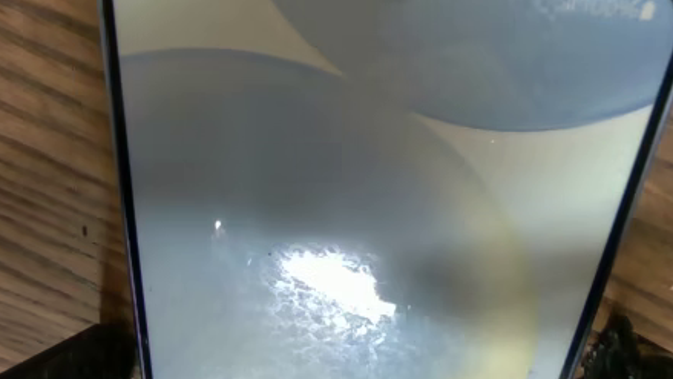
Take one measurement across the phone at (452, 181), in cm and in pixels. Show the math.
Physical span ≈ 8.4 cm
Edge pixels: (120, 181), (641, 181)
Span in the image = 641 - 120 = 521 px
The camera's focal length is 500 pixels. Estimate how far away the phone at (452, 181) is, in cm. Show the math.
Depth = focal length · physical span / span in the image = 500 · 8.4 / 521 = 8.1 cm
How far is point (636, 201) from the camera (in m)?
0.08
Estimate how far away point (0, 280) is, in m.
0.09
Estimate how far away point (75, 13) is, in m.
0.07
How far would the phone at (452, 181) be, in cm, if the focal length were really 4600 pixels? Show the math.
Depth = focal length · physical span / span in the image = 4600 · 8.4 / 521 = 74.2 cm
